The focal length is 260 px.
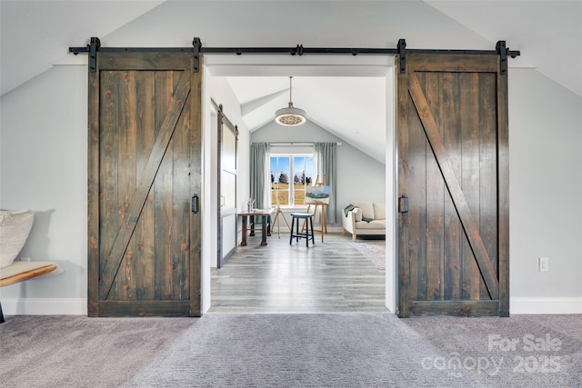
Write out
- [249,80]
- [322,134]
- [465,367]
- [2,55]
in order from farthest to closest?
1. [322,134]
2. [249,80]
3. [2,55]
4. [465,367]

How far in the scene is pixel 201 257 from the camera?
6.89 ft

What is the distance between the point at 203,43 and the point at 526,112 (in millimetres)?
2687

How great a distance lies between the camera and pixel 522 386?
134cm

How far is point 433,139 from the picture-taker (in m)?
2.10

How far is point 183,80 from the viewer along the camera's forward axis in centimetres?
209

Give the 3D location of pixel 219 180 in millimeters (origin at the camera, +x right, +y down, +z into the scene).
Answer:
(-967, -185, 3564)

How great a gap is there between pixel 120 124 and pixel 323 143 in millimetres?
5564

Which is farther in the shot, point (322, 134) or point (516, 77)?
point (322, 134)

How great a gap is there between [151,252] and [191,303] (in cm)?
51

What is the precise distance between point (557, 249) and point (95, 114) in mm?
3880

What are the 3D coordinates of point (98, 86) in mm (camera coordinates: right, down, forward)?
(-1516, -846, 2074)

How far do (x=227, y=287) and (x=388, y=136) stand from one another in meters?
2.19

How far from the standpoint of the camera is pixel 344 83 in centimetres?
411

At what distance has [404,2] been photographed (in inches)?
83.8

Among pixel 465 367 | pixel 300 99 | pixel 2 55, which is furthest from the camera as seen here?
pixel 300 99

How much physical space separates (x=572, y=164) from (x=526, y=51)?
3.26ft

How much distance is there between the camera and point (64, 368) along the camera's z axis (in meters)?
1.46

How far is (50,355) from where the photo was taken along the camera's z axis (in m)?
1.58

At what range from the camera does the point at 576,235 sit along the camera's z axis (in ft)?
7.08

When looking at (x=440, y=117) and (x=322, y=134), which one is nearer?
(x=440, y=117)

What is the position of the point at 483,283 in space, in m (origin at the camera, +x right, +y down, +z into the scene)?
(1.54, 0.71, 2.11)

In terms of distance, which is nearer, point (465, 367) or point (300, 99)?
point (465, 367)
